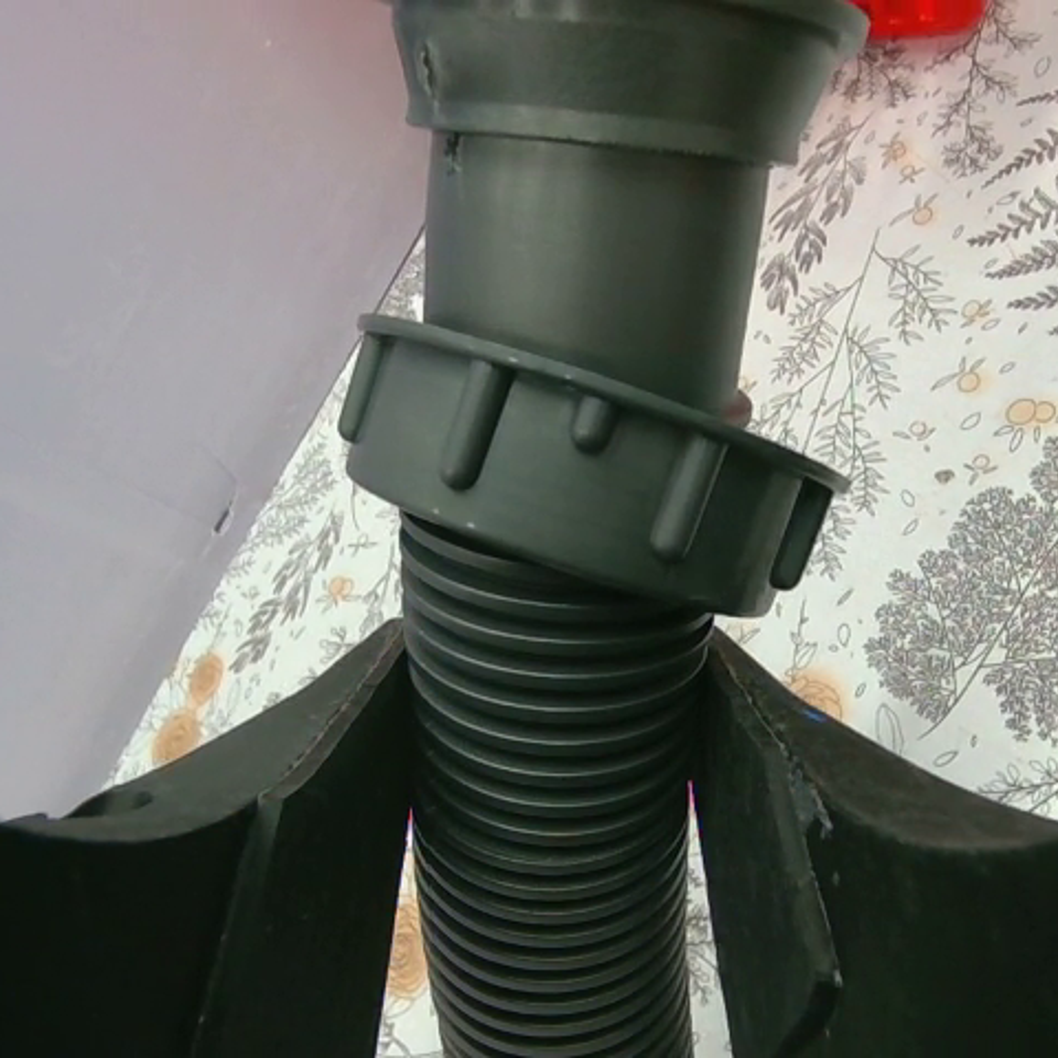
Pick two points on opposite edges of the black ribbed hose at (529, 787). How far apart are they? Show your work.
Real size ≈ 3.9 cm
Edges: (417, 787), (686, 787)
Apparent size = 686 - 417 = 269 px
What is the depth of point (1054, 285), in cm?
33.9
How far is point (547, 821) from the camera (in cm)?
11.6
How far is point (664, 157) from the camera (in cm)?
9.2
